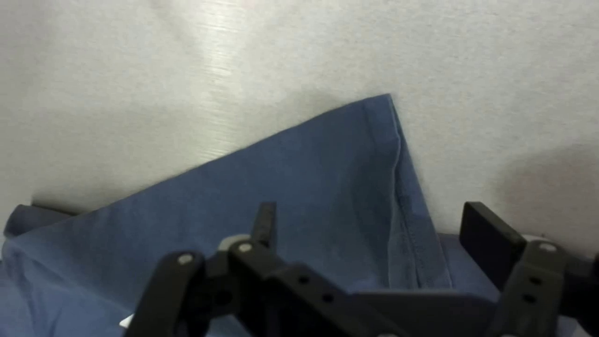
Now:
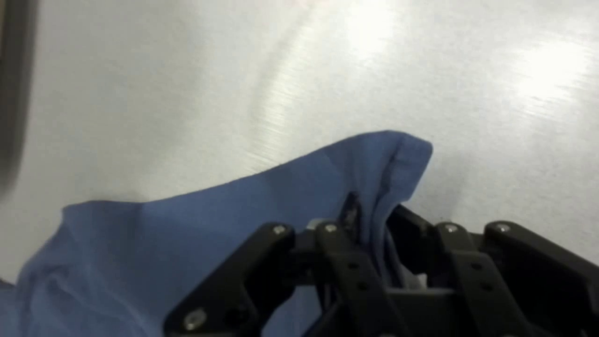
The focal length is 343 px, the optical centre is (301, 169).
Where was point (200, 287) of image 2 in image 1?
on the gripper
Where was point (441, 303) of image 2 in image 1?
on the gripper
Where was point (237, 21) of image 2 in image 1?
out of view
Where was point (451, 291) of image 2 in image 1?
on the gripper
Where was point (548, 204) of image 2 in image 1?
[460, 87]
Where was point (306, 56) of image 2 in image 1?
out of view
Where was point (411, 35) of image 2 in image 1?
out of view
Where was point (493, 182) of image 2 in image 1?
[409, 75]
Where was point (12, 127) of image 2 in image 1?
out of view
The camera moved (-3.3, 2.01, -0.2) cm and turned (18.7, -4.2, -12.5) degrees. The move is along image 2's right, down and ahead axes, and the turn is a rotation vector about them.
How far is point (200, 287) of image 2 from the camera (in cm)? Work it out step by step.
In image 1: it moves with the camera, so can't triangulate
Estimated depth ≈ 9.6 cm
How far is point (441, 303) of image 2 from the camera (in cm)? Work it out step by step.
In image 1: it moves with the camera, so can't triangulate
Estimated depth ≈ 8.9 cm
